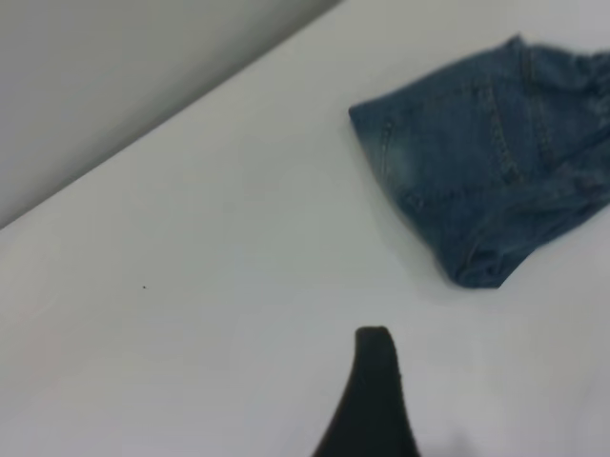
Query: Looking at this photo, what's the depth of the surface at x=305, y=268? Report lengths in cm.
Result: Around 53.0 centimeters.
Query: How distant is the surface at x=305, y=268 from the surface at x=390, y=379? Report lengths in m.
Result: I get 0.427 meters.
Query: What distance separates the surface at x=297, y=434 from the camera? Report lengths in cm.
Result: Roughly 47.6 centimeters.
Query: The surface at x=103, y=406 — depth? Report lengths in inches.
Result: Somewhere near 20.2 inches.
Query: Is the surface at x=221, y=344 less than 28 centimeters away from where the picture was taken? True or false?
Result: false
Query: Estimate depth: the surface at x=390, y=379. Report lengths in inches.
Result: I'd say 4.1 inches.
